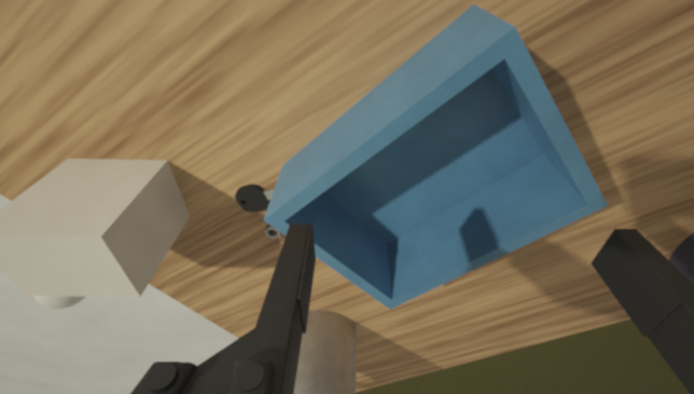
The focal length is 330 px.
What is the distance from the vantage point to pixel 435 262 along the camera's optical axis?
18.8 centimetres

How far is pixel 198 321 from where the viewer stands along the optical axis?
30.5 cm

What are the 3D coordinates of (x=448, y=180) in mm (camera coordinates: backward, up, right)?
(-194, 10, 62)

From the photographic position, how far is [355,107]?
6.53 inches

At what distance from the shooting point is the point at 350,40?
5.93 inches

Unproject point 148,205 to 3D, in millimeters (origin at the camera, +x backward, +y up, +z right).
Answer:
(-177, -5, -105)

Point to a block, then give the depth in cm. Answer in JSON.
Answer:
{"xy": [87, 229], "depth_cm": 14.9}

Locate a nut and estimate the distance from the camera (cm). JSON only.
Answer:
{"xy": [271, 232], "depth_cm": 22.6}

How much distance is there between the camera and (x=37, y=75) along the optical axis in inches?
6.55

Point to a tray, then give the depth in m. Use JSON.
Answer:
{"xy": [440, 167], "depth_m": 0.188}

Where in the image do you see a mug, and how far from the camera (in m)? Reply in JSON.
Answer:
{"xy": [324, 389], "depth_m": 0.237}

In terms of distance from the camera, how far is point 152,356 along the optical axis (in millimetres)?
350

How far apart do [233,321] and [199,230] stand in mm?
113

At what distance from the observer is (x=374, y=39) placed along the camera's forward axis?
150 mm

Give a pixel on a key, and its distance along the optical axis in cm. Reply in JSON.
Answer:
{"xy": [253, 198], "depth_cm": 20.6}

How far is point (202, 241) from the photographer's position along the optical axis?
0.774ft
